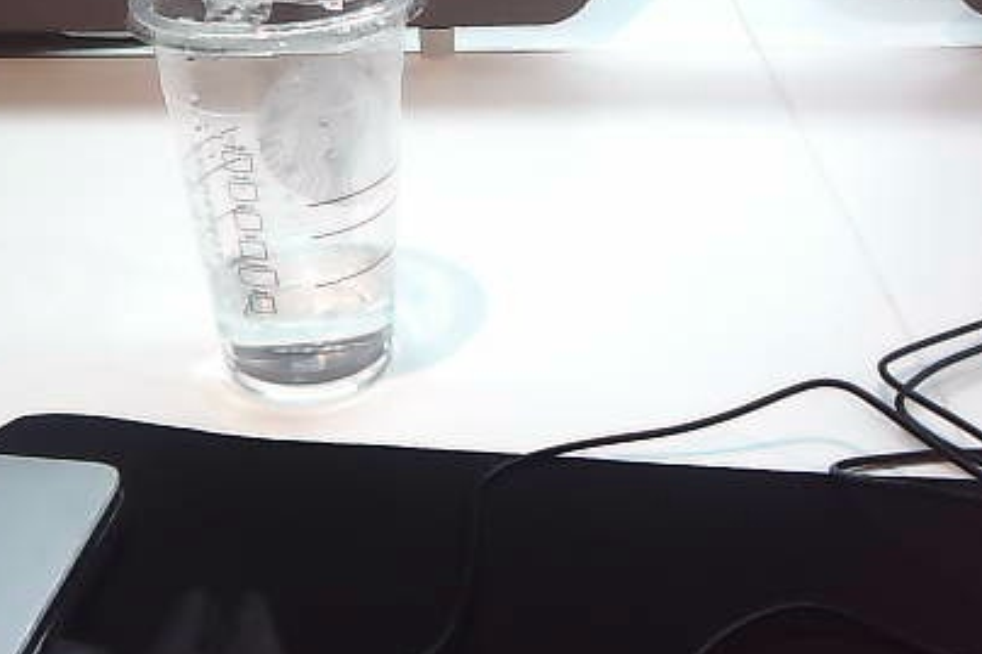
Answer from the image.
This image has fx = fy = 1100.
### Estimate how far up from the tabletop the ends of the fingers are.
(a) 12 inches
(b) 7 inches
(b)

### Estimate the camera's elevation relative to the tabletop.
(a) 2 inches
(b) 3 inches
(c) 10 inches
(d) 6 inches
(c)

